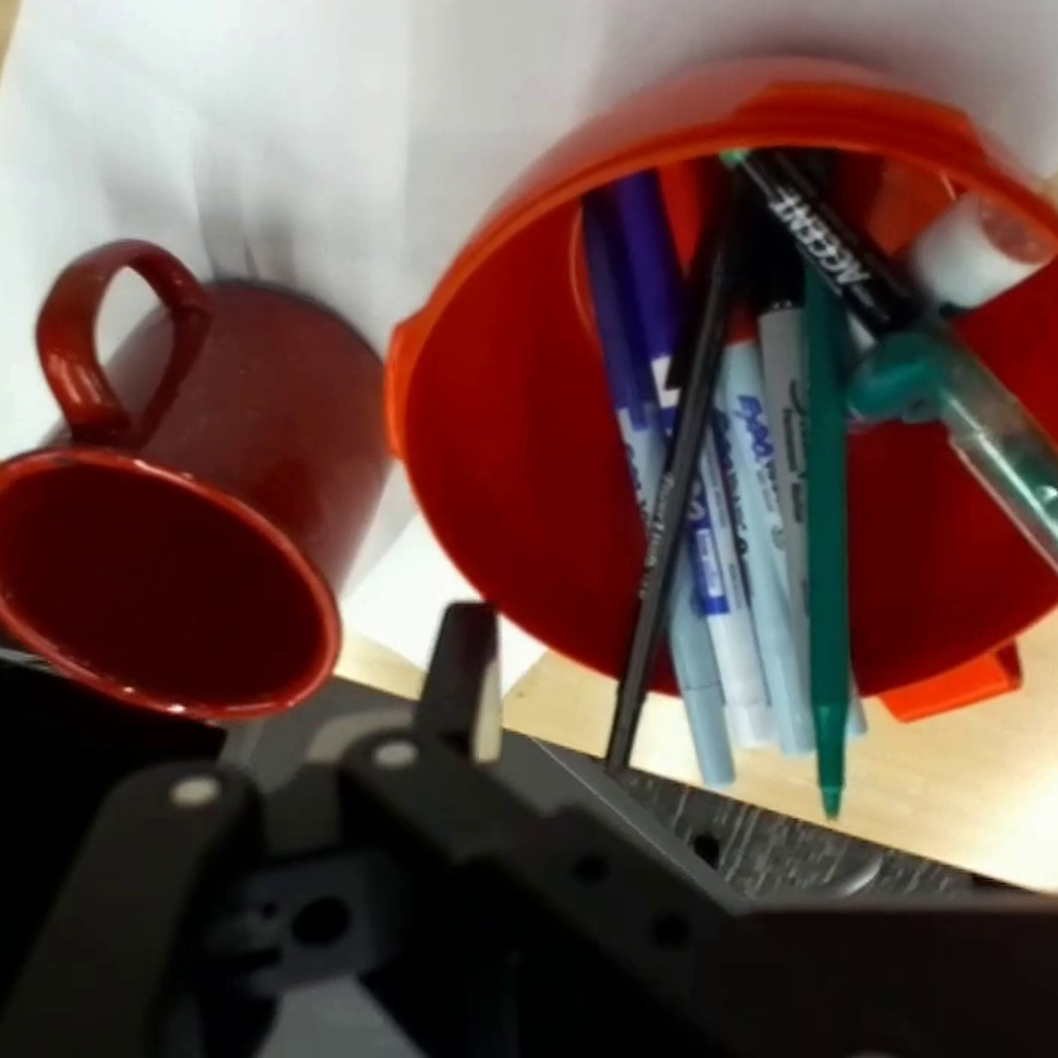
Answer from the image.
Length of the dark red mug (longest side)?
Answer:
0.114m
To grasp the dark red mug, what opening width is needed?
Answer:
0.071m
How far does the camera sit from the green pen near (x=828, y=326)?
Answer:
0.217m
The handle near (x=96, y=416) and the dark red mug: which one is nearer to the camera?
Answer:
The handle
